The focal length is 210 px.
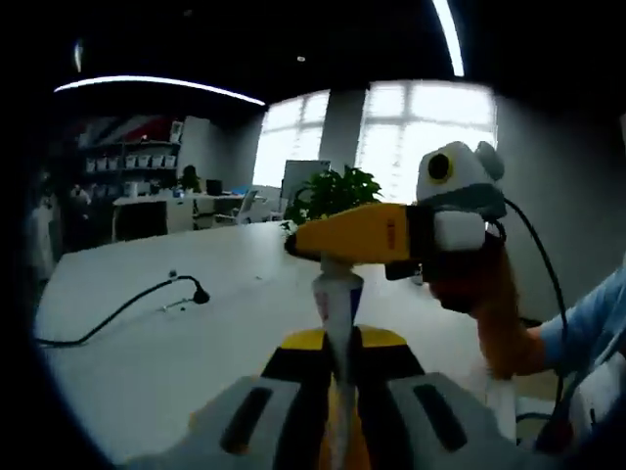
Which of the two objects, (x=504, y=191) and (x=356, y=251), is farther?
(x=504, y=191)

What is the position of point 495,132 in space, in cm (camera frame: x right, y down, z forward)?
(180.3, -121.4, 155.0)

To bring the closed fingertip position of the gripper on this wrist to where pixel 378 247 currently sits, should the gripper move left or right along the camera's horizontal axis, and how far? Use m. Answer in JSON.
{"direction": "right", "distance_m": 0.020}

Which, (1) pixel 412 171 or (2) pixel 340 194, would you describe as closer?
(2) pixel 340 194

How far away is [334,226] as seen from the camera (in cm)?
8.4

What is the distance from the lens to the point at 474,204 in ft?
0.442

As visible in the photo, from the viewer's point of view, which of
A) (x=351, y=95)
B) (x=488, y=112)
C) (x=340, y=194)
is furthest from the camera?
(x=351, y=95)

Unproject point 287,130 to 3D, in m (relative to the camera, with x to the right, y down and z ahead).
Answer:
(-0.872, -1.985, 3.280)

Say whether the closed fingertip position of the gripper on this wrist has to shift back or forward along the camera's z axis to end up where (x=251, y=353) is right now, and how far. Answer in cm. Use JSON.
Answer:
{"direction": "forward", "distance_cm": 13.6}

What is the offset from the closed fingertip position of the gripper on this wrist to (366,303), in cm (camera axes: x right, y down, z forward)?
(7.7, 9.8, 34.8)

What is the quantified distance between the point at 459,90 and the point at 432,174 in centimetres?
275.8

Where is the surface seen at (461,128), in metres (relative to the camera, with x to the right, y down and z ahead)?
(1.468, -1.303, 1.812)

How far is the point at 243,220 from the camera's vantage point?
7.273ft

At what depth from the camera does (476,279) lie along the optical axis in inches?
4.97

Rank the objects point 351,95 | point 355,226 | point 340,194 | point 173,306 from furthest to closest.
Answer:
point 351,95
point 340,194
point 173,306
point 355,226

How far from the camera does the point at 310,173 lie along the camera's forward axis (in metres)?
2.767

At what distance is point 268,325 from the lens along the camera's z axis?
1.104 ft

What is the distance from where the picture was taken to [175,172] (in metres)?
3.455

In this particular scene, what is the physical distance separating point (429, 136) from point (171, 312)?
267.1 cm

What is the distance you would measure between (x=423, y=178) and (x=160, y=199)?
116.24 inches

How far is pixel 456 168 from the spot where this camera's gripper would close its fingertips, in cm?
14.8

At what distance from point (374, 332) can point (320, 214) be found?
2.705ft

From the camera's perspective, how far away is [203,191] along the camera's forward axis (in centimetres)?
286.4

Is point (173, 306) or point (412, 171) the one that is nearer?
point (173, 306)

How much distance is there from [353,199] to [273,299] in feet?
1.967

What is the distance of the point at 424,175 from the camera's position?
171 mm

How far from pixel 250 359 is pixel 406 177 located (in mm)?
2471
